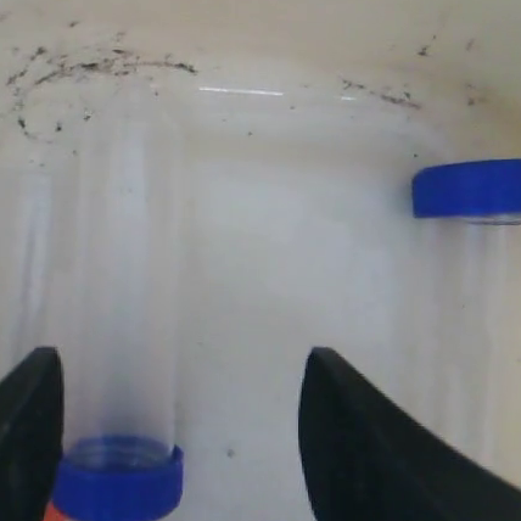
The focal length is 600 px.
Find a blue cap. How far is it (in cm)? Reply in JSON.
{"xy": [483, 189], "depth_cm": 15.6}
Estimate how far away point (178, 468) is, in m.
0.17
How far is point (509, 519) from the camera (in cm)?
6.4
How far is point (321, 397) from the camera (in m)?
0.10
